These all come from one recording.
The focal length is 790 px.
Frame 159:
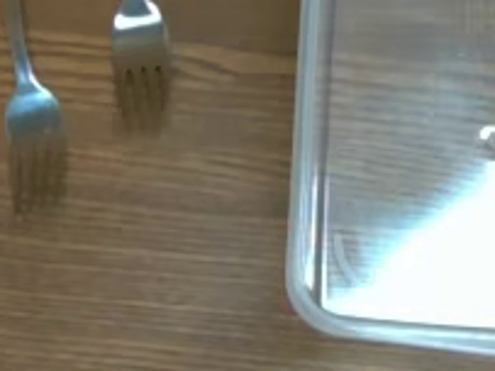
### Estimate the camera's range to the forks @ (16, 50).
373 mm

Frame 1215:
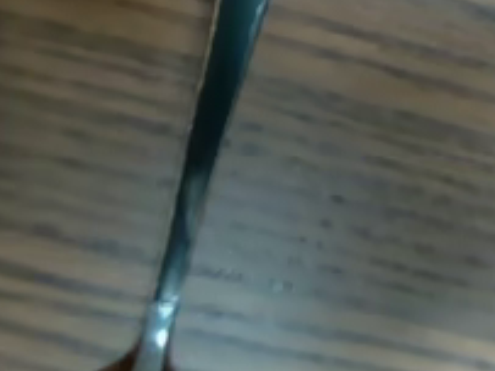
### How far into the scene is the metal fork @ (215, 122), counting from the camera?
134 mm

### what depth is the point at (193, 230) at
144 mm

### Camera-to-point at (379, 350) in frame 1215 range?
151 mm

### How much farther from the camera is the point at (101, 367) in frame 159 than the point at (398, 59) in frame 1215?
211 mm

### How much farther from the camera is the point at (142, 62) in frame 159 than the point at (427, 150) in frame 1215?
235 mm

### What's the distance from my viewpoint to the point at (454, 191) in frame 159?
347 mm

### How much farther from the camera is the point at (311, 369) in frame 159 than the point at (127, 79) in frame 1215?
199 mm

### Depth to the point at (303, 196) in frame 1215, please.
139 mm

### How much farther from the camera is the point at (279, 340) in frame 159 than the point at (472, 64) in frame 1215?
211 mm

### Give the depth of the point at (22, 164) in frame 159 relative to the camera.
360 mm

